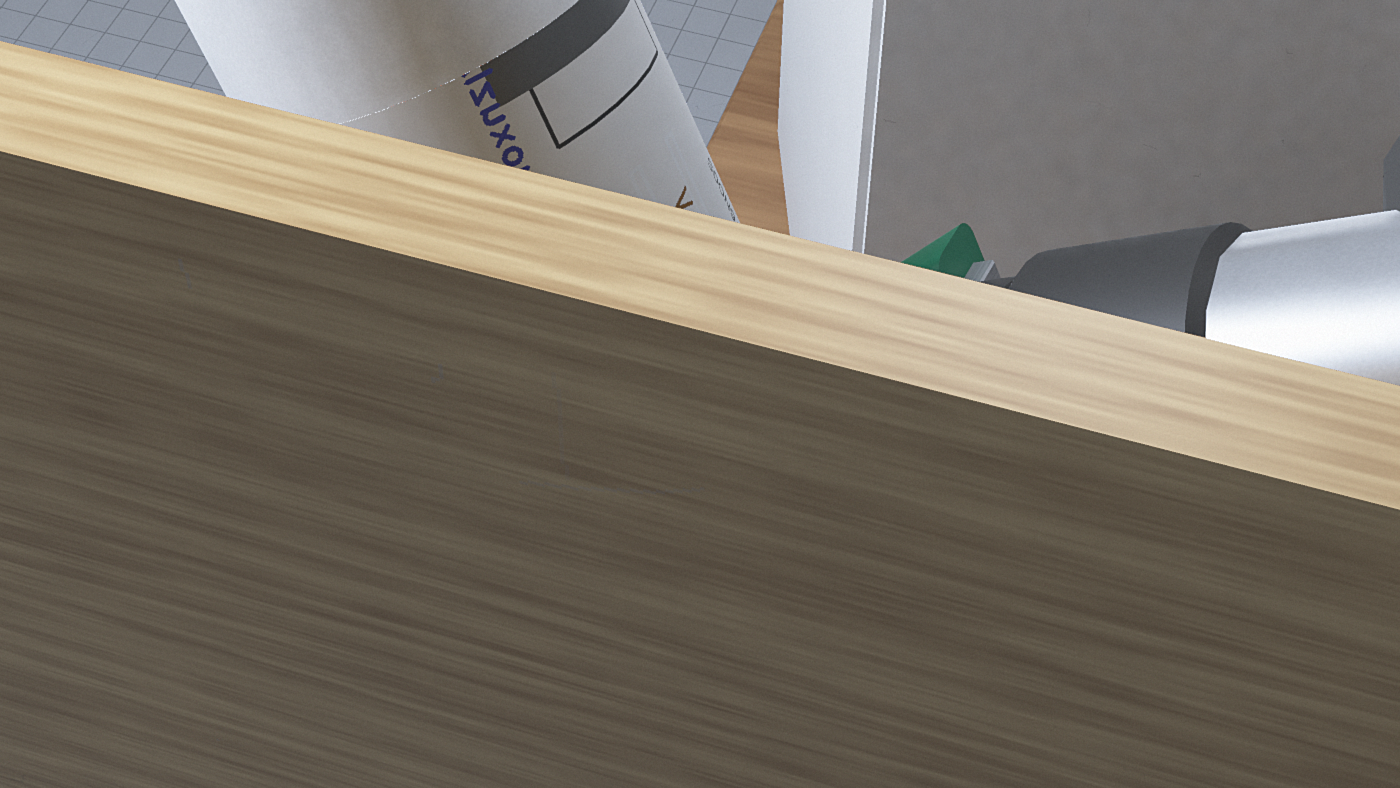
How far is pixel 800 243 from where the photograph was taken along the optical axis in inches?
12.95

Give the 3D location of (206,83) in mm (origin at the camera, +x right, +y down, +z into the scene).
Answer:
(-447, -281, 2245)

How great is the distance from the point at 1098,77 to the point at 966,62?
0.133 ft

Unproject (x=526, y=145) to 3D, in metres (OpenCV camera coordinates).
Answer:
(-0.035, -0.050, 0.495)

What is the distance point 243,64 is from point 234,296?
16.0 cm

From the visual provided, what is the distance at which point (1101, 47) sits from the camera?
2.357 ft

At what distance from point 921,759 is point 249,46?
0.685ft

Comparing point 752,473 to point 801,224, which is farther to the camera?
point 801,224

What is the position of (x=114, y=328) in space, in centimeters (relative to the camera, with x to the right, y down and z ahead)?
(-8.5, -1.0, 36.1)

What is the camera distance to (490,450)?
353mm

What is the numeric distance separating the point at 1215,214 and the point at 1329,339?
0.327 meters

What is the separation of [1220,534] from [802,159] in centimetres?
63.2

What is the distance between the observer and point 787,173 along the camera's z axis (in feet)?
3.298

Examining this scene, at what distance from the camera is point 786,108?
99.8cm

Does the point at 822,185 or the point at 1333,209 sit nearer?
the point at 1333,209

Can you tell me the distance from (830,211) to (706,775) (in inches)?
18.23

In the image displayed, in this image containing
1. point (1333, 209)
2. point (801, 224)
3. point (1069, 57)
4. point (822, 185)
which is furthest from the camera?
point (801, 224)

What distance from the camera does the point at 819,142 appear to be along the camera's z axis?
87.1 centimetres

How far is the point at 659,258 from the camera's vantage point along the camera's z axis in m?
0.327

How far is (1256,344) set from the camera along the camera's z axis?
1.515ft

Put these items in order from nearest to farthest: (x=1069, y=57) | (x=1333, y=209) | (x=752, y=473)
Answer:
1. (x=752, y=473)
2. (x=1069, y=57)
3. (x=1333, y=209)

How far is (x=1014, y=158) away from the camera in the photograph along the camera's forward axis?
29.55 inches

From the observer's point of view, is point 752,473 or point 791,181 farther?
point 791,181
